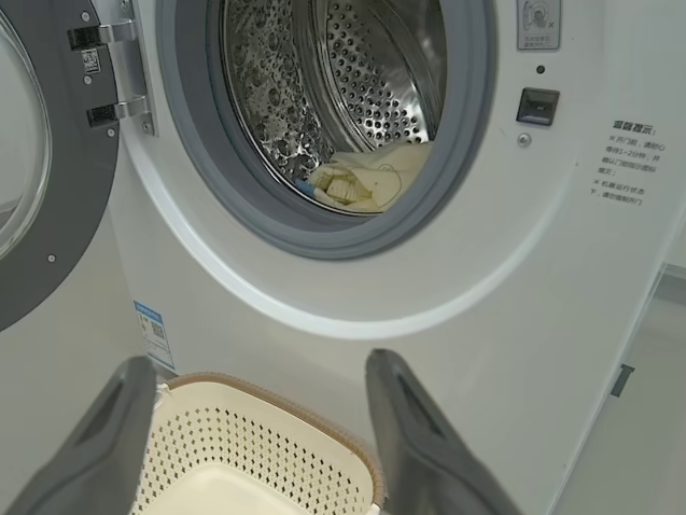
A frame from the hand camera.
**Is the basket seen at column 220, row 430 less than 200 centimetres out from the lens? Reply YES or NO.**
YES

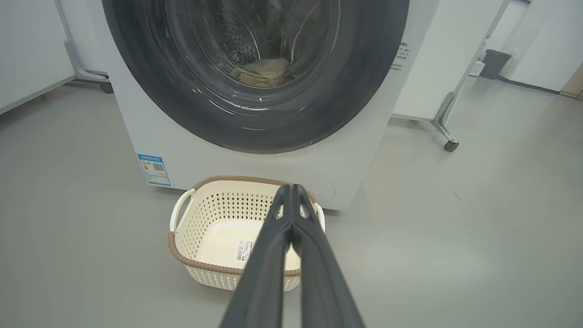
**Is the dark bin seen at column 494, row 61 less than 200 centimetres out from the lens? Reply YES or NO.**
NO

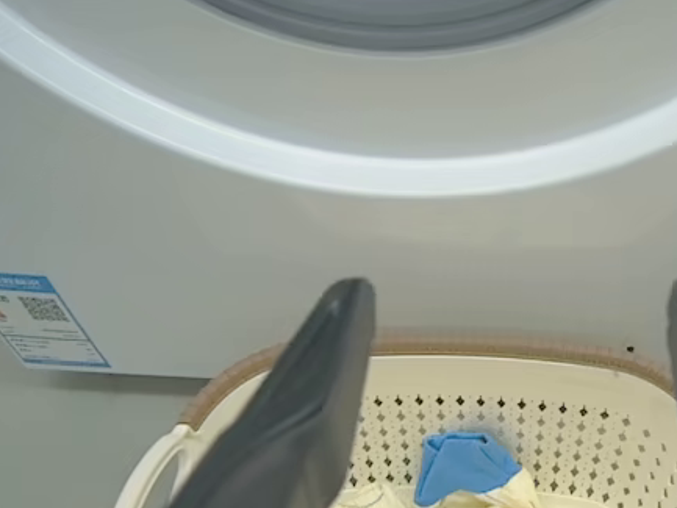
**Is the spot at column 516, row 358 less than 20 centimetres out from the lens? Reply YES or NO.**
NO

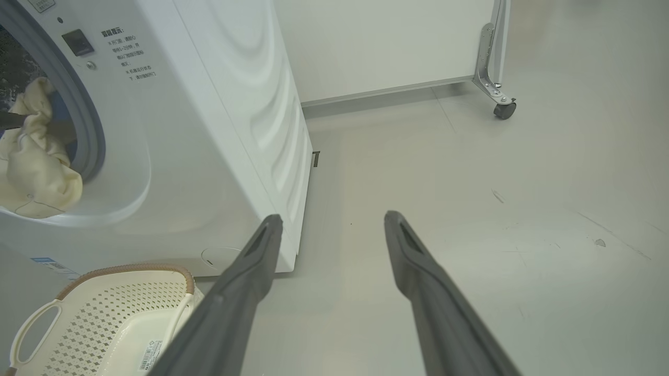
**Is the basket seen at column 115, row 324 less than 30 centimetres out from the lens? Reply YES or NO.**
NO

